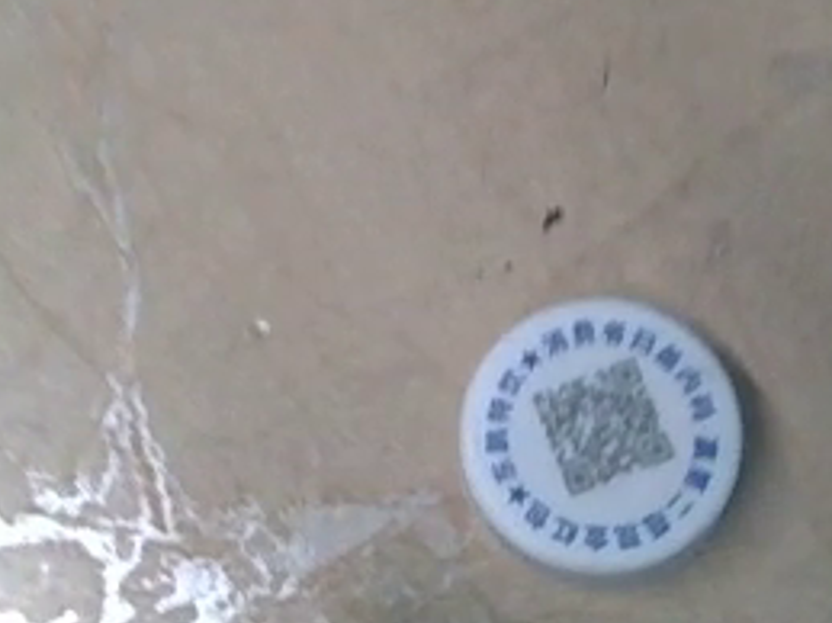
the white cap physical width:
1.2 in.
